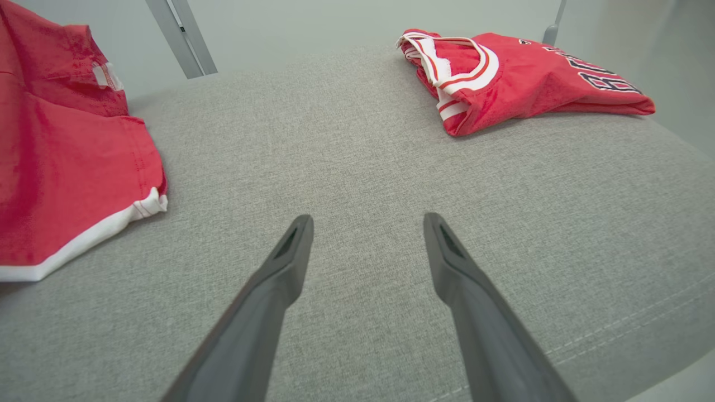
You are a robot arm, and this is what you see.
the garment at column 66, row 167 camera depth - 198 millimetres
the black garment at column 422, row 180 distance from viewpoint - not found
